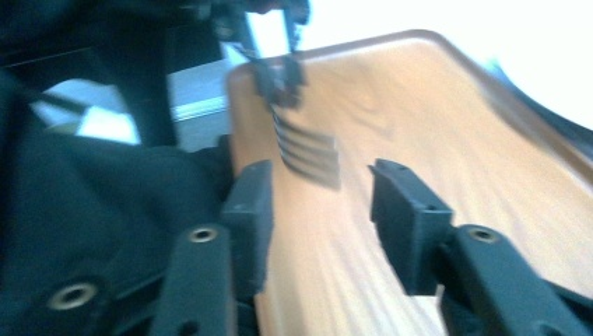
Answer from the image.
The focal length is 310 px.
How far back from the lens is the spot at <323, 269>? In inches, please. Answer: Somewhere near 8.2 in.
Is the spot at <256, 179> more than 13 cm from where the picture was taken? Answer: no
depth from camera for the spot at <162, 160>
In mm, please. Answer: Somewhere near 272 mm.
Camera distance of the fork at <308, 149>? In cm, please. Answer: That's 27.7 cm.
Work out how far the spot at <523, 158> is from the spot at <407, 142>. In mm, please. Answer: Roughly 92 mm.
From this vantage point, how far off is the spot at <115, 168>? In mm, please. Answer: Its depth is about 270 mm.
